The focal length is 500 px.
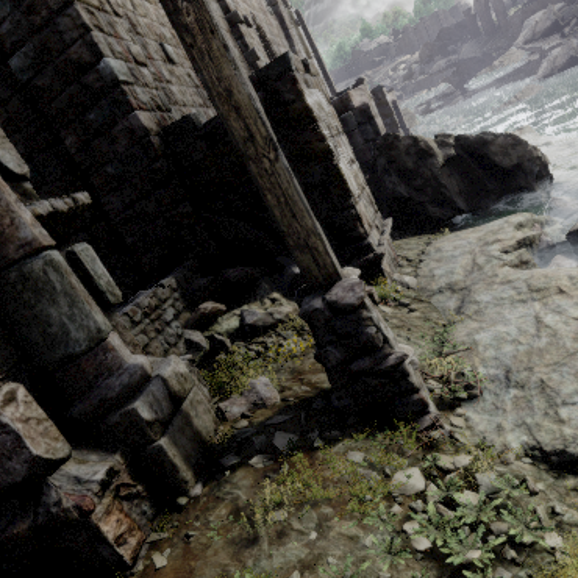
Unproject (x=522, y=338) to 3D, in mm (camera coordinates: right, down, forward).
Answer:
(2441, 531, 5011)

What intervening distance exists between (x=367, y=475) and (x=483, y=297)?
3853 millimetres

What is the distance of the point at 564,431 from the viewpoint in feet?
11.7

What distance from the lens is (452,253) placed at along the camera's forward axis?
29.0 ft

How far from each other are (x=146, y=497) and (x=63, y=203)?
249 centimetres

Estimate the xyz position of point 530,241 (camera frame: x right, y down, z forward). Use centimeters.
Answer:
(403, -75, 819)

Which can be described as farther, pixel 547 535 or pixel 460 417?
pixel 460 417

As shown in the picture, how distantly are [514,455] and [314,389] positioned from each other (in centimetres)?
194

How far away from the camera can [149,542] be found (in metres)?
3.36

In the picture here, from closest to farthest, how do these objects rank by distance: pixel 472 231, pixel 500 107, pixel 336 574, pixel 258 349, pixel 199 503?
pixel 336 574 → pixel 199 503 → pixel 258 349 → pixel 472 231 → pixel 500 107

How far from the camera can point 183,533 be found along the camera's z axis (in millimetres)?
3373

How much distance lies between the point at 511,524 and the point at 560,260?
5830 millimetres

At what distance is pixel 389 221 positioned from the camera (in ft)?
31.2

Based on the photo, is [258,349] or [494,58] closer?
[258,349]

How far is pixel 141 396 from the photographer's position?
145 inches

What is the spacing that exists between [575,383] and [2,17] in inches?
333

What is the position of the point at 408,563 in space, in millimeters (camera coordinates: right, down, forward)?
(715, 1644, 2757)

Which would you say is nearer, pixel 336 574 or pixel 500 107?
pixel 336 574

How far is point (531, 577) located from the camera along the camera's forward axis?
8.07 ft

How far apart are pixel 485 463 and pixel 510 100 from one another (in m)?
33.9

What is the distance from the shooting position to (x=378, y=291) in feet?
25.1

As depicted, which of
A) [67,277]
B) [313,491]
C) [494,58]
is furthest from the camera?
[494,58]

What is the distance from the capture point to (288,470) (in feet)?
12.2
